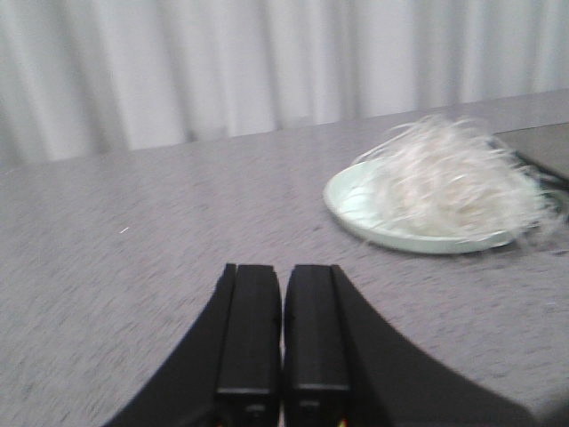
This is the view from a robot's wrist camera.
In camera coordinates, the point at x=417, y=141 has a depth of 368 millimetres.
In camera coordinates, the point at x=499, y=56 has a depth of 762 millimetres.
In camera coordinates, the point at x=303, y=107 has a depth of 747 millimetres.
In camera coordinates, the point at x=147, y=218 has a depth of 465 millimetres.
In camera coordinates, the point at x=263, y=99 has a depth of 710 millimetres.
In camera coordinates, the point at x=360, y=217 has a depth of 407 millimetres.
